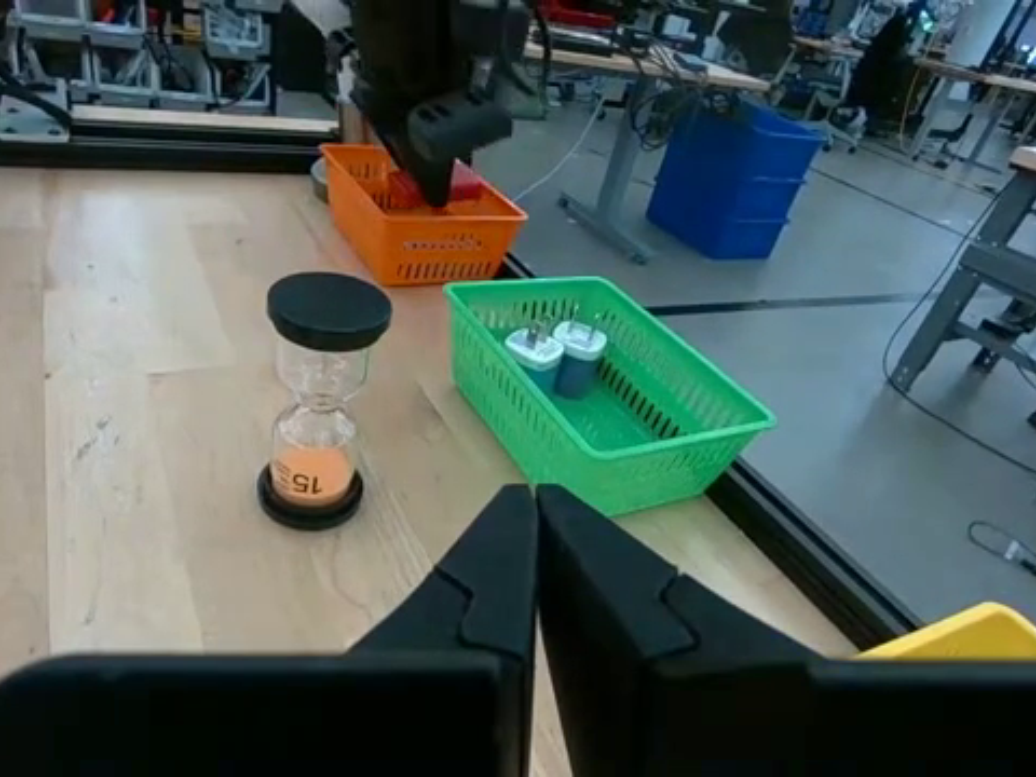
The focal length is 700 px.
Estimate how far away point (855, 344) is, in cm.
292.2
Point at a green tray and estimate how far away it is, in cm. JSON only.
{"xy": [562, 434], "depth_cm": 31.0}
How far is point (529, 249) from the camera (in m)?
3.093
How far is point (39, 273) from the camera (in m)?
0.446
